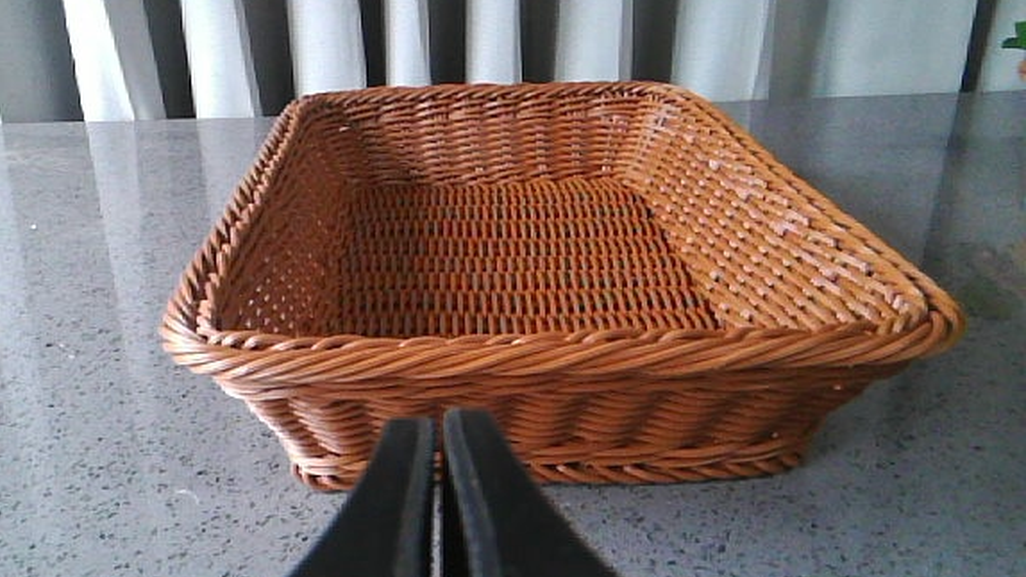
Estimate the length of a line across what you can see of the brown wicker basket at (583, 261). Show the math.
Physical span ~ 24.4 cm
Edge pixels: (177, 290), (925, 277)
Span in pixels = sqrt((925 - 177)**2 + (290 - 277)**2) = 748 px
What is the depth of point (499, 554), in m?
0.076
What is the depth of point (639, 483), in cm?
29.6
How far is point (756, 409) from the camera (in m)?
0.273
